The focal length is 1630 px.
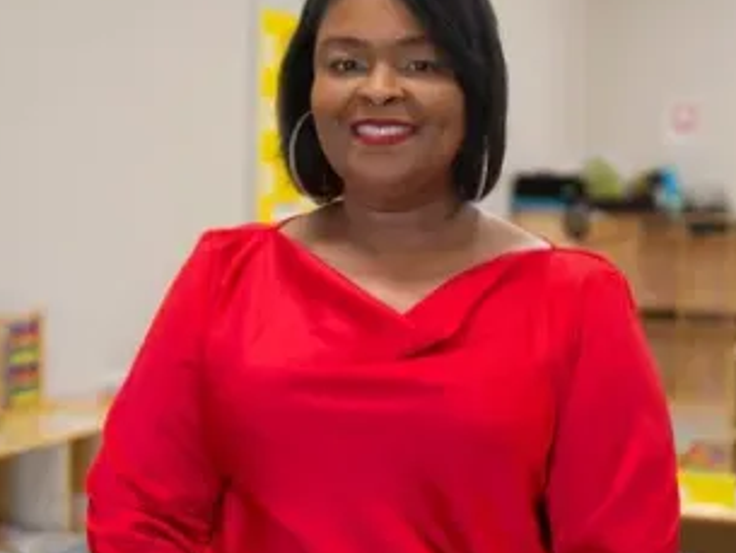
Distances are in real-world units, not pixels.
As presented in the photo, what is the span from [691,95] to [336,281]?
26.8 feet

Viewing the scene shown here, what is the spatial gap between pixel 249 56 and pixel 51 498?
200 centimetres

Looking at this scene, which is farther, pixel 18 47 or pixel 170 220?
pixel 170 220

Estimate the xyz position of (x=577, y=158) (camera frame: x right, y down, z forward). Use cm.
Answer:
(124, -70, 956)

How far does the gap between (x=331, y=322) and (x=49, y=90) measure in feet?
10.9

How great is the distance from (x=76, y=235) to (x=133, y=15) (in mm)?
727

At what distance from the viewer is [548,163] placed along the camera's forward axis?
29.5 feet

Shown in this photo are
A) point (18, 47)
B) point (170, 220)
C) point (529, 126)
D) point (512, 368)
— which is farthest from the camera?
point (529, 126)

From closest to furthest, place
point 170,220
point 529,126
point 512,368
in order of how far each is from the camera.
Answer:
point 512,368, point 170,220, point 529,126

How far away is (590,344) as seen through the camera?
4.77ft

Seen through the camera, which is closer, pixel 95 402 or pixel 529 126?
pixel 95 402

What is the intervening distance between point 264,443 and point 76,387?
3444mm

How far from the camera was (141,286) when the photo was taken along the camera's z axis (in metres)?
5.15

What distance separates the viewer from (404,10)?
4.78 feet

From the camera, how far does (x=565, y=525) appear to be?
1.45 m

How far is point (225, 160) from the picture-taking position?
5.62 meters

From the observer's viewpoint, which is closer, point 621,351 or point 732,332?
point 621,351

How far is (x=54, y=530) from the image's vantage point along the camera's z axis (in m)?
4.25

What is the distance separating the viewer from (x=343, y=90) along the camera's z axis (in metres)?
1.47

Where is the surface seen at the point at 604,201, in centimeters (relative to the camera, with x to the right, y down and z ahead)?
(129, -41, 883)

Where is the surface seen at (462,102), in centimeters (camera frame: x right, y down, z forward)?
(9, -16, 148)

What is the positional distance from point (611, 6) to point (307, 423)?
27.6 ft

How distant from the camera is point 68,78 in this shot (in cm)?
471
